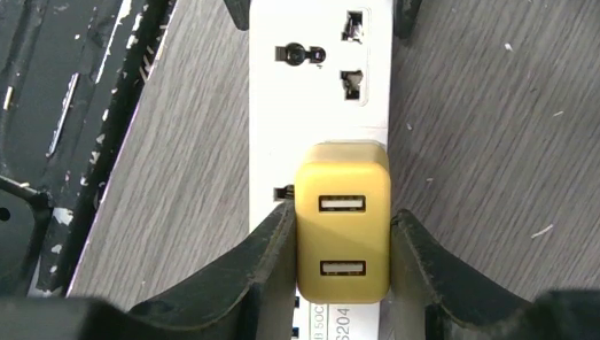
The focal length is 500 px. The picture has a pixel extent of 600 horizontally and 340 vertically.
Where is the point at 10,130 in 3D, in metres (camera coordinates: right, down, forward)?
(-0.124, -0.017, 0.227)

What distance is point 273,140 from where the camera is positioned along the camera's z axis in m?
0.175

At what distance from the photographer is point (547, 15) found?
0.180m

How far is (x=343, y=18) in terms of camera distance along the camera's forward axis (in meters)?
0.163

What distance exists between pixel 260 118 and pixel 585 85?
126mm

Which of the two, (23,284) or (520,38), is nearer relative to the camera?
(520,38)

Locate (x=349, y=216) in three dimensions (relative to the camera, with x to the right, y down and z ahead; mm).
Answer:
(14, 12, 132)

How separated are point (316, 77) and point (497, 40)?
0.075m

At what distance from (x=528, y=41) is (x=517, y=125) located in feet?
0.108

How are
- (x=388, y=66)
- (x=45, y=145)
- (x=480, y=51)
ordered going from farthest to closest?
(x=45, y=145), (x=480, y=51), (x=388, y=66)

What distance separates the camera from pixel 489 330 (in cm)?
4.6

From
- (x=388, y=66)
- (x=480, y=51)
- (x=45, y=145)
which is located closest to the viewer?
(x=388, y=66)

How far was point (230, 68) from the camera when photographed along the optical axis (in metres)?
0.206

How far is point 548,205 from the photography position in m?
0.193

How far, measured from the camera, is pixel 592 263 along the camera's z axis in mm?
195

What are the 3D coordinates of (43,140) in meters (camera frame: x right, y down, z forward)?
(-0.110, -0.013, 0.226)

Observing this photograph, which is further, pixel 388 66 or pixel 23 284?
pixel 23 284

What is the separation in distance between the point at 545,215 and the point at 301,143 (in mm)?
106

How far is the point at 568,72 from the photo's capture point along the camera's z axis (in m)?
0.182

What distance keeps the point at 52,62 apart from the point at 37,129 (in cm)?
3.0

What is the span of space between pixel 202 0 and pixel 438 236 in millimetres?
136

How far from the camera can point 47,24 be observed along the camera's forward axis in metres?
0.215

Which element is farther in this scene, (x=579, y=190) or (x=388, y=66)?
(x=579, y=190)
